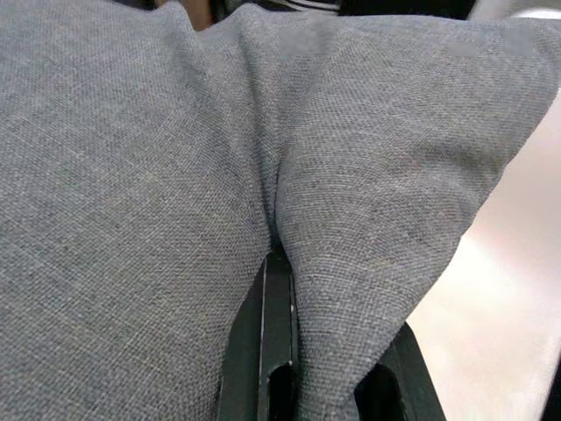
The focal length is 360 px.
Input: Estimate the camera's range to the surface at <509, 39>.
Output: 118 millimeters
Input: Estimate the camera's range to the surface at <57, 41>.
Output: 122 millimeters
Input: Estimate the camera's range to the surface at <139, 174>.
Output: 99 millimeters
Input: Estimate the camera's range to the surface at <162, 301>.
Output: 83 millimeters
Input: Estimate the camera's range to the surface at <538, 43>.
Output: 118 millimeters
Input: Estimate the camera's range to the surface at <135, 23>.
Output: 139 millimeters
